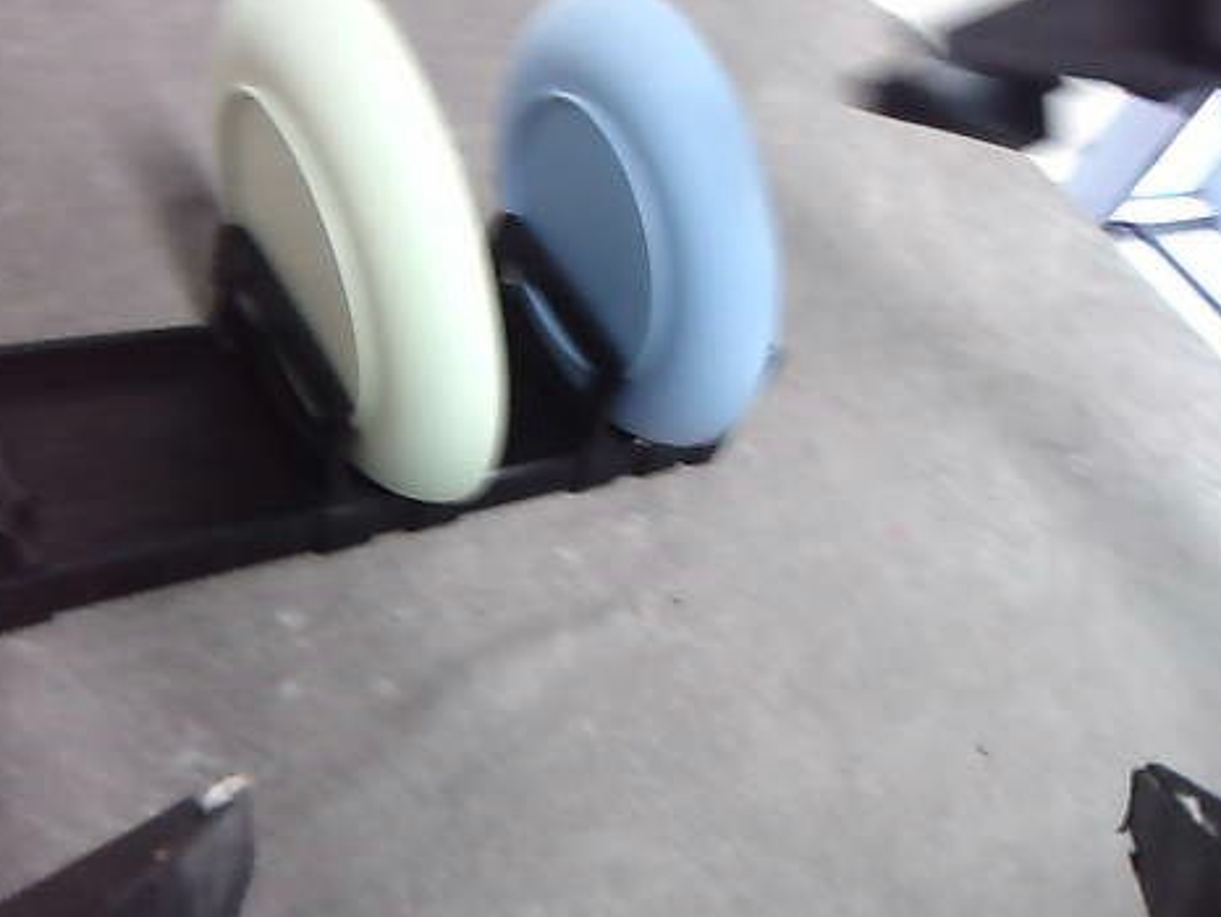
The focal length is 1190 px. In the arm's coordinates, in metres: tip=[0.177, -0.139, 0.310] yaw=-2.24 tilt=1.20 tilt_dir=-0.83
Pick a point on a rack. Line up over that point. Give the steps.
Rack: pixel (179, 454)
Spot straight below the gripper: below the image
Gap right in the image ~ -0.115 m
Gap up in the image ~ 0.300 m
Image right, in the arm's axes = (cos(yaw), sin(yaw)) = (cos(-2.24), sin(-2.24)) = (-0.620, -0.784)
Image up, in the arm's axes = (-sin(yaw), cos(yaw)) = (0.784, -0.620)
Move = gap right * image right + gap up * image up = -0.115 * (-0.620, -0.784) + 0.300 * (0.784, -0.620) = (0.306, -0.096) m
Goal = tip + move = (0.177, -0.139) + (0.306, -0.096) = (0.483, -0.235) m
Distance to move = sqrt(0.306**2 + (-0.096)**2) = 0.321 m
Lined up already (within 0.02 m)? 0.321 >= 0.02, so no
